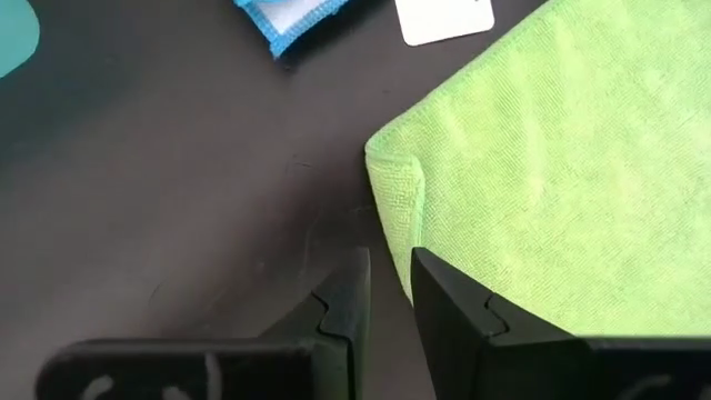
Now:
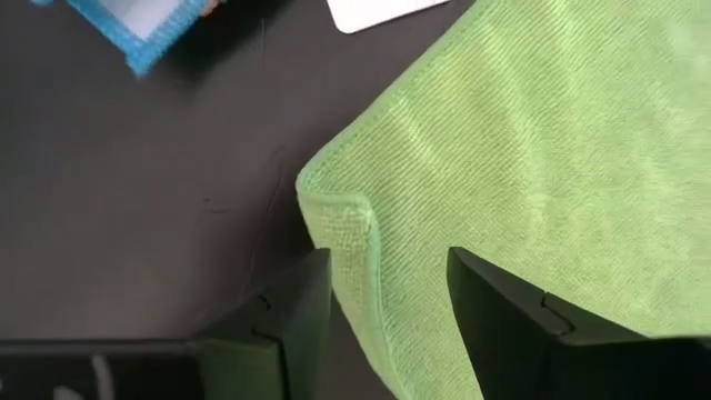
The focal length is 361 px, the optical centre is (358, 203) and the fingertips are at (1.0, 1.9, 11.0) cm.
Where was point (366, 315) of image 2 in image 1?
[407, 244]
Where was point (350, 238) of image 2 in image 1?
[405, 186]
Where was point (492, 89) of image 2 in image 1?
[512, 98]
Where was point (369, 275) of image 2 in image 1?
[415, 214]
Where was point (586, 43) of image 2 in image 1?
[583, 73]
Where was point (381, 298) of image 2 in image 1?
[420, 235]
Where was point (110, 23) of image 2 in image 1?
[263, 21]
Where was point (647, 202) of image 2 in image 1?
[618, 196]
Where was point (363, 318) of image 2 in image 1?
[405, 247]
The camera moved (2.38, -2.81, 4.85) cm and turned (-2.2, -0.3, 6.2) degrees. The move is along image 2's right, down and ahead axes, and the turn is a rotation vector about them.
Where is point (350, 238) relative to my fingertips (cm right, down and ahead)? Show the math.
Match in image 1: (405, 186)
Lens distortion: small
Corrected for the turn = (405, 186) rotated by (2.2, 0.3, -6.2) degrees = (404, 167)
Shift in y = 167 - 238 = -71 px
Pixels from centre = 167 - 203 = -36 px
Depth = (focal length * move down - pixels from centre * move ahead) / shift = (361 * (-2.81) - (-36) * 4.85) / (-71) = (-1014.41 - (-174.6)) / (-71) = -839.81 / (-71) = 11.8 cm
Right of the camera = (x - centre x) * depth / focal length = (350 - 358) * 11.8 / 361 = -0.3 cm
Down from the camera = (y - centre y) * depth / focal length = (238 - 203) * 11.8 / 361 = 1.1 cm
From the fingertips = (right, down, depth) - fingertips = (-0.3, 1.1, 11.8) - (1.0, 1.9, 11.0) = (-1.3, -0.8, 0.8) cm
Would the fingertips close on that exact spot? maybe
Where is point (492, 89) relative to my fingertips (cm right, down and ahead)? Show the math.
Match in image 1: (512, 98)
Lens distortion: small
Corrected for the turn = (512, 98) rotated by (2.2, 0.3, -6.2) degrees = (503, 66)
Shift in y = 66 - 89 = -23 px
Pixels from centre = 66 - 203 = -137 px
Depth = (focal length * move down - pixels from centre * move ahead) / shift = (361 * (-2.81) - (-137) * 4.85) / (-23) = (-1014.41 - (-664.45)) / (-23) = -349.96 / (-23) = 15.2 cm
Right of the camera = (x - centre x) * depth / focal length = (492 - 358) * 15.2 / 361 = 5.6 cm
Down from the camera = (y - centre y) * depth / focal length = (89 - 203) * 15.2 / 361 = -4.8 cm
From the fingertips = (right, down, depth) - fingertips = (5.6, -4.8, 15.2) - (1.0, 1.9, 11.0) = (4.6, -6.7, 4.2) cm
Would the fingertips close on that exact spot? no
